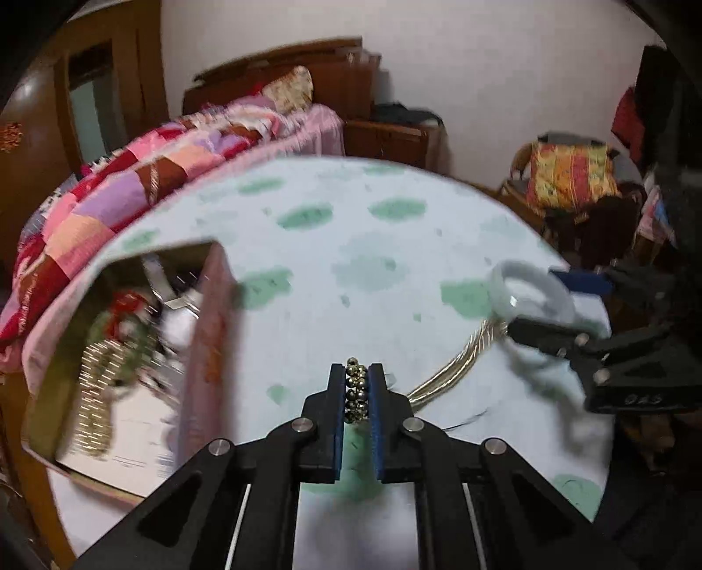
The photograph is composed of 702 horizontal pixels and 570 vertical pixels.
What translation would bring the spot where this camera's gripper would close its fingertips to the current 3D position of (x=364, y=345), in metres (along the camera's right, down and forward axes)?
(0.007, -0.006, 0.049)

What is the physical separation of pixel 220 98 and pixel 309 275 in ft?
7.874

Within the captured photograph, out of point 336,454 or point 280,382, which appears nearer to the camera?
point 336,454

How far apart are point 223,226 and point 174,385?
207 mm

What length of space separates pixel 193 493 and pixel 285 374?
0.114 m

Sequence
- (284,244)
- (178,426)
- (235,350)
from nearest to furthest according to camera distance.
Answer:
1. (178,426)
2. (235,350)
3. (284,244)

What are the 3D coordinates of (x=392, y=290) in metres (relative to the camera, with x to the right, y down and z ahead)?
(0.030, -0.010, 0.214)

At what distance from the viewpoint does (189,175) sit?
2.502ft

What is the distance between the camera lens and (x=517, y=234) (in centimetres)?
26.2

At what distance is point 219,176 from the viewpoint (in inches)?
32.66

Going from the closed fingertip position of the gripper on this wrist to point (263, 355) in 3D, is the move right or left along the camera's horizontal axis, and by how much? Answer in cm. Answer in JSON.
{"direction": "left", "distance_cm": 6.0}

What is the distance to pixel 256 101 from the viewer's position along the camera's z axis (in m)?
1.219

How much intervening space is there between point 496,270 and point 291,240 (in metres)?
0.192

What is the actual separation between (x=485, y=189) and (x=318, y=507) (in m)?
1.970

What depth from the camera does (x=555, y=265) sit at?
0.741 feet

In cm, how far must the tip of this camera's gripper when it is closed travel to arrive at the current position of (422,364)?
5.9

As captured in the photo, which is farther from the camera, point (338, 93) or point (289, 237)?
point (338, 93)

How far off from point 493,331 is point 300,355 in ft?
0.457

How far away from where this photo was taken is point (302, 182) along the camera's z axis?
0.346 metres

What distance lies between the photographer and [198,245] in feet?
0.635

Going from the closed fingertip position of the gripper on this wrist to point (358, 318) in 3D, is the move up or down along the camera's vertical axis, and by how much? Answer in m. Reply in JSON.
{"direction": "up", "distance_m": 0.023}

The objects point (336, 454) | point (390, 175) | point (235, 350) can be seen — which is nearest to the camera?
point (336, 454)

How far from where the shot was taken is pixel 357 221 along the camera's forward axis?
28.1 centimetres

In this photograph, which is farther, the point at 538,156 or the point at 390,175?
the point at 538,156

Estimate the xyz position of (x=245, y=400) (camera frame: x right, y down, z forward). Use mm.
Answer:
(-66, 61, 149)

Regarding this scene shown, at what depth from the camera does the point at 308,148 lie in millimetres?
1190

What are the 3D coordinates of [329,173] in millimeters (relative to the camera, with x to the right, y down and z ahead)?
(-36, -190, 366)
